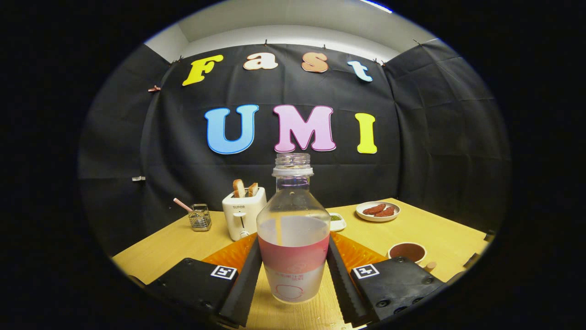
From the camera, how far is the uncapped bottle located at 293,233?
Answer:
About 3.8 inches
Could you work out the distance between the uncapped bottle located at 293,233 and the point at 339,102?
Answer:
About 35.8 inches
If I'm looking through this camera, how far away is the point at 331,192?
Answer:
About 31.4 inches
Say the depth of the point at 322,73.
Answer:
About 30.5 inches
